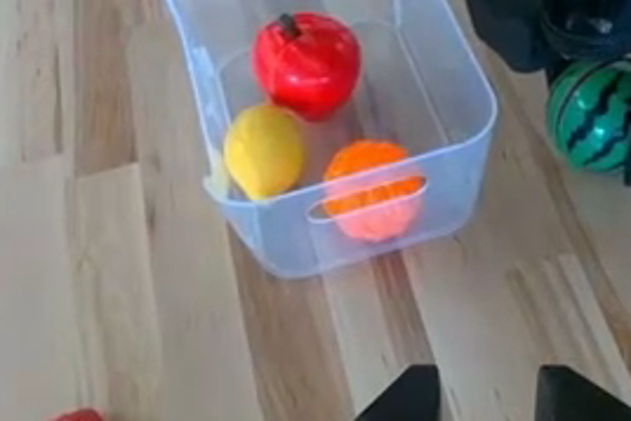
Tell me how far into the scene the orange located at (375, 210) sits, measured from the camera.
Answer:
Around 362 mm
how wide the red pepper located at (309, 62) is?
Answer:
Around 58 mm
